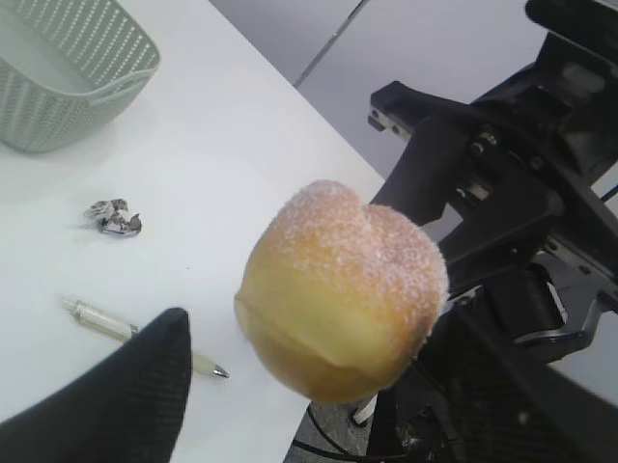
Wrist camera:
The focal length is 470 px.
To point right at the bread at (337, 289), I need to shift 0.004 m to the right and 0.018 m up.
